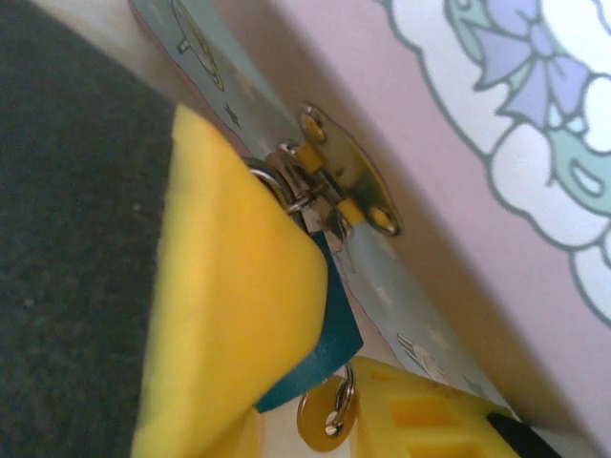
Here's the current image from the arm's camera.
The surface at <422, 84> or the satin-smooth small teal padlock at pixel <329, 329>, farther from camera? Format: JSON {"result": "satin-smooth small teal padlock at pixel <329, 329>"}
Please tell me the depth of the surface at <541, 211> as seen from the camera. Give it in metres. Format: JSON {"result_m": 0.043}
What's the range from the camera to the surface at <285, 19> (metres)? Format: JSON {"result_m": 0.041}
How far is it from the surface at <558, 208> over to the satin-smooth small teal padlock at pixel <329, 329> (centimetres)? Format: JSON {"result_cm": 3.9}
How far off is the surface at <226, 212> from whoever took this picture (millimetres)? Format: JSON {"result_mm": 36}
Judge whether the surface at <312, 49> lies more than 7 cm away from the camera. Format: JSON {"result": false}
